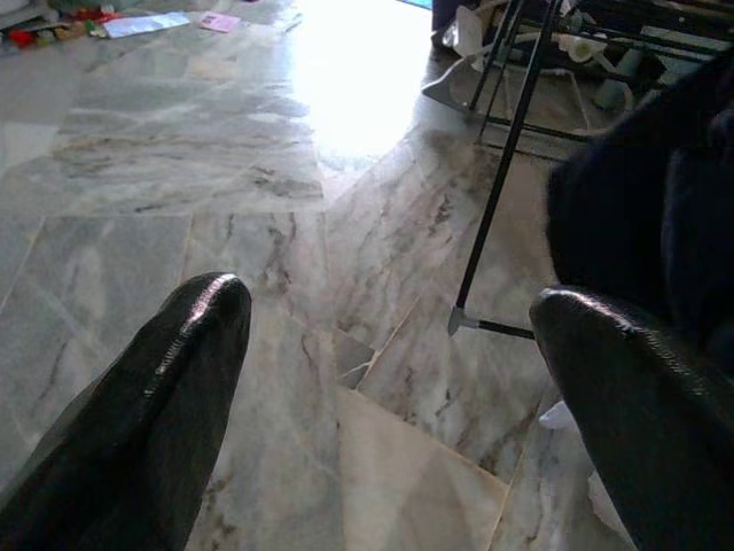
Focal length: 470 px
By what amount is the marble floor near (287, 150) deeper than the spot at (465, 358)?
Options: 104.1 centimeters | 59.1 centimeters | 19.0 centimeters | 33.5 centimeters
33.5 centimeters
distance camera the spot at (274, 181)
Options: 81.6 centimeters | 118.5 centimeters
118.5 centimeters
Need depth of the spot at (507, 300) from the camera.
Options: 65.5 centimeters | 41.1 centimeters | 25.8 centimeters | 104.4 centimeters
104.4 centimeters
Is the spot at (395, 293) out past 250 centimeters from the camera?
Options: No | Yes
No
